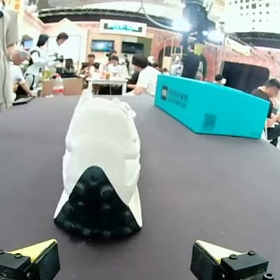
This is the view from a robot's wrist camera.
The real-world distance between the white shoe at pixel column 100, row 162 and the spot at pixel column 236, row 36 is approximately six hundred ninety-eight centimetres.
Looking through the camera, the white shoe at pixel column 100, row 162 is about fourteen centimetres away.
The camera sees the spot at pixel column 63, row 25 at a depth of five hundred thirty-five centimetres.
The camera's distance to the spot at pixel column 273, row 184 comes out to thirty centimetres.
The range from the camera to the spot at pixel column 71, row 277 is twelve centimetres.
